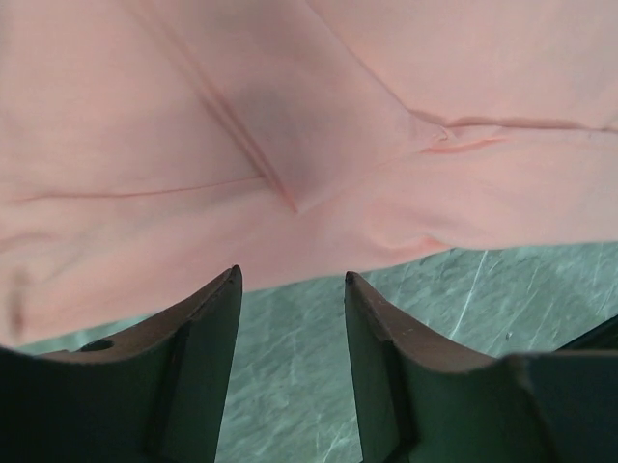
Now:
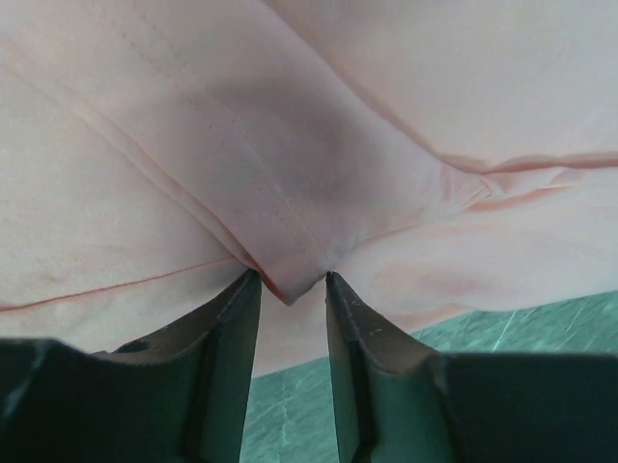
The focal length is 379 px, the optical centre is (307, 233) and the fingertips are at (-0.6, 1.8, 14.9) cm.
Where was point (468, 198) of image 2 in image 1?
[430, 138]
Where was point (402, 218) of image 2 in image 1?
[381, 155]
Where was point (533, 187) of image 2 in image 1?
[480, 138]
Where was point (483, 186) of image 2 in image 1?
[441, 132]
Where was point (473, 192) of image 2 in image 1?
[433, 134]
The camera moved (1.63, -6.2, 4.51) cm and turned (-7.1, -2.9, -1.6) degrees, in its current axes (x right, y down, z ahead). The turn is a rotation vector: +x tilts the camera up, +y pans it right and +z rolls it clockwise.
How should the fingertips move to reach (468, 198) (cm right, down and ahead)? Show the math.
Same point in image 1: (430, 138)
Lens distortion: small
Corrected for the turn = (430, 138) rotated by (7.1, 2.9, 1.6) degrees = (461, 88)
Parallax in y = 88 − 198 = -110 px
Pixels from centre = 88 − 233 = -145 px
Depth = (focal length × move down − pixels from centre × move ahead) / parallax = (379 × (-6.2) − (-145) × 4.51) / (-110) = (-2349.8 − (-653.95)) / (-110) = -1695.85 / (-110) = 15.4 cm
Right of the camera = (x − centre x) × depth / focal length = (468 − 307) × 15.4 / 379 = 6.5 cm
Down from the camera = (y − centre y) × depth / focal length = (198 − 233) × 15.4 / 379 = -1.4 cm
Offset = (right, down, depth) − fingertips = (6.5, -1.4, 15.4) − (-0.6, 1.8, 14.9) = (7.1, -3.2, 0.5) cm
If I closed now, would that point be between the fingertips? no
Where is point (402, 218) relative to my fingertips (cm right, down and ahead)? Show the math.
Same point in image 1: (381, 155)
Lens distortion: small
Corrected for the turn = (381, 155) rotated by (7.1, 2.9, 1.6) degrees = (407, 106)
Parallax in y = 106 − 218 = -112 px
Pixels from centre = 106 − 233 = -127 px
Depth = (focal length × move down − pixels from centre × move ahead) / parallax = (379 × (-6.2) − (-127) × 4.51) / (-112) = (-2349.8 − (-572.77)) / (-112) = -1777.03 / (-112) = 15.9 cm
Right of the camera = (x − centre x) × depth / focal length = (402 − 307) × 15.9 / 379 = 4.0 cm
Down from the camera = (y − centre y) × depth / focal length = (218 − 233) × 15.9 / 379 = -0.6 cm
Offset = (right, down, depth) − fingertips = (4.0, -0.6, 15.9) − (-0.6, 1.8, 14.9) = (4.6, -2.4, 1.0) cm
If I closed now, would that point be between the fingertips? no
